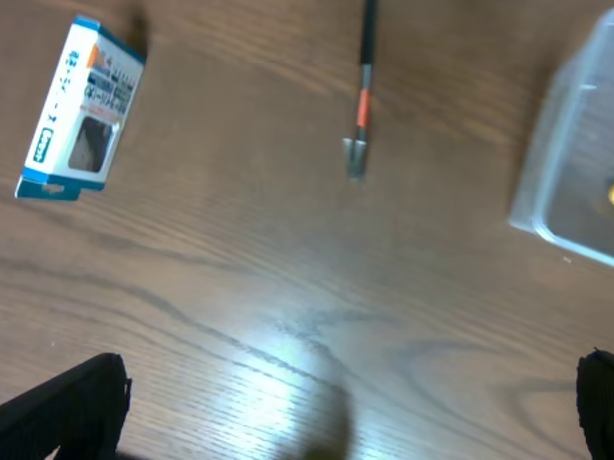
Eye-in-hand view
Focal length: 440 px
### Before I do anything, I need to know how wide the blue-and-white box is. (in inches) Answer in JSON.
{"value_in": 2.7}

